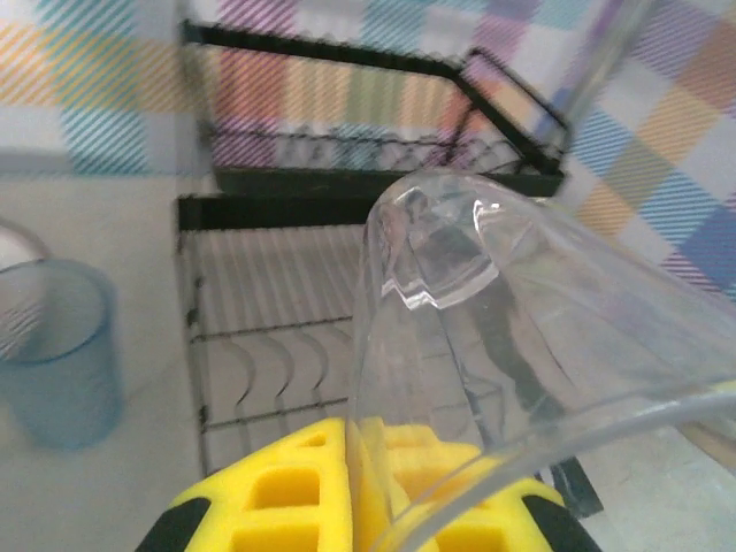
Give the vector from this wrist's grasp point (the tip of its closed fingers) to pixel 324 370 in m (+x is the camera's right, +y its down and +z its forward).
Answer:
(-0.036, 0.055, 0.345)

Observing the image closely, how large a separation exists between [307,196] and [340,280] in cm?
26.5

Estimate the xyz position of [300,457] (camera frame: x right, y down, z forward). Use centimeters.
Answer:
(-1.0, 3.0, 7.4)

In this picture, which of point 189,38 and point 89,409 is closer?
point 89,409

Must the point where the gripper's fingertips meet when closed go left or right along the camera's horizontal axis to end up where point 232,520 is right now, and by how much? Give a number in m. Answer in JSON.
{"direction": "left", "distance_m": 0.017}

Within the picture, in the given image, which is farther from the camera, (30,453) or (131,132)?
(131,132)

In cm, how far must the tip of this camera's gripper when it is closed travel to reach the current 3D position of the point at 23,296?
28.8

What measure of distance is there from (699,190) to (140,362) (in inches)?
29.76

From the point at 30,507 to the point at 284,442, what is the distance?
353mm

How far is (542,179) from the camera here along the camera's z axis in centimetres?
33.4

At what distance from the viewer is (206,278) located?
49.2cm

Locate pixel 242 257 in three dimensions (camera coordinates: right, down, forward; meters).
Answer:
(-0.138, -0.024, 0.523)

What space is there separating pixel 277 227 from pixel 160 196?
0.542ft

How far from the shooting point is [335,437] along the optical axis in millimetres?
82

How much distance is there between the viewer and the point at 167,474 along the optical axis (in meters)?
0.356

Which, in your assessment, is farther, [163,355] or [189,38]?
[163,355]

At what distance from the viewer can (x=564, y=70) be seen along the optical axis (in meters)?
0.748

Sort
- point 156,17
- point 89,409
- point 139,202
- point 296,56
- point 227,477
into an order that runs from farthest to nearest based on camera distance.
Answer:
point 139,202 > point 156,17 > point 296,56 > point 89,409 > point 227,477

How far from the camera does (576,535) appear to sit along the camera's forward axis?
0.054m

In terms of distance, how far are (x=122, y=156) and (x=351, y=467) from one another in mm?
627

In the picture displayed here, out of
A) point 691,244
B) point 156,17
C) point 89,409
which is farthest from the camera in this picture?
point 691,244

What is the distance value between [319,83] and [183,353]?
396mm

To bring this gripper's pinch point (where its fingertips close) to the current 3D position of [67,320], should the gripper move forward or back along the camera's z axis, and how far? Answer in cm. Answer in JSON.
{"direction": "forward", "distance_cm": 20.5}

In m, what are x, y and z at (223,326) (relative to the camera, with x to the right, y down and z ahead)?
(-0.137, 0.048, 0.448)

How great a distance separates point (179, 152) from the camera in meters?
0.608

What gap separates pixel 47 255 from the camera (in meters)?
0.468

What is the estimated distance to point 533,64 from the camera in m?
0.717
